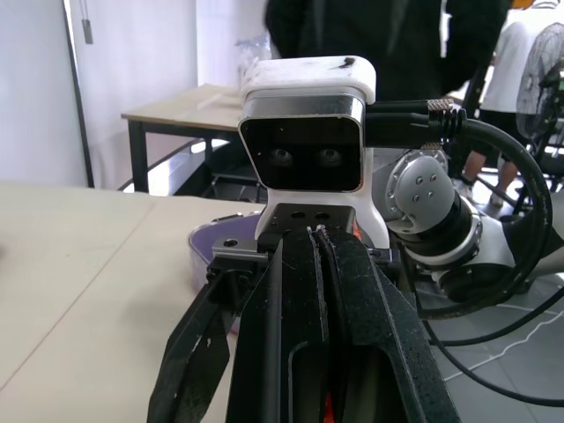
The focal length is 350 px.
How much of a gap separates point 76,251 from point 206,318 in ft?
1.565

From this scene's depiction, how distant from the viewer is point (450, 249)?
26.6 cm

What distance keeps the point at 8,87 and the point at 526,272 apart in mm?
1086

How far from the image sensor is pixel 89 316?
38.3 centimetres

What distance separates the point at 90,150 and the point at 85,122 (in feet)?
0.280

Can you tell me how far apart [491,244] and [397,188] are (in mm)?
115

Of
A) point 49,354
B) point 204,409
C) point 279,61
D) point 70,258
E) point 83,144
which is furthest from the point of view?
point 83,144

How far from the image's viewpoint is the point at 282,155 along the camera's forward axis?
5.06 inches

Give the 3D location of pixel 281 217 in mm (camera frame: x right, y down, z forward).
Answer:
(-1, 2, 141)

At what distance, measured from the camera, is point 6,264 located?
0.446 meters

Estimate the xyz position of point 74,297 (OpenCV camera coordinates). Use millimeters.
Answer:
(-248, 102, 407)

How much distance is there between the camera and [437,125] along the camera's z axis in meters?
0.111

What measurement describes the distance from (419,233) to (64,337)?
14.25 inches

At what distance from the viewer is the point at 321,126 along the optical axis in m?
0.112

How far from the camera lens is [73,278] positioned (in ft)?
1.439

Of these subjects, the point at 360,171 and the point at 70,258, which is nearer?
the point at 360,171

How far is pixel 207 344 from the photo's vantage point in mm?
96

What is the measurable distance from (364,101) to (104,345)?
0.361 meters

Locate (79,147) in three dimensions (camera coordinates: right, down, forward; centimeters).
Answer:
(-62.0, -19.4, 104.5)

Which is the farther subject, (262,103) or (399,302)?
(262,103)

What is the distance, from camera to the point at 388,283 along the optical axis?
0.068m

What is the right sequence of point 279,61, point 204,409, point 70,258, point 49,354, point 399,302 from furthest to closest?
point 70,258
point 49,354
point 279,61
point 204,409
point 399,302

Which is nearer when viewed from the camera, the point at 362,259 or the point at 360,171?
the point at 362,259
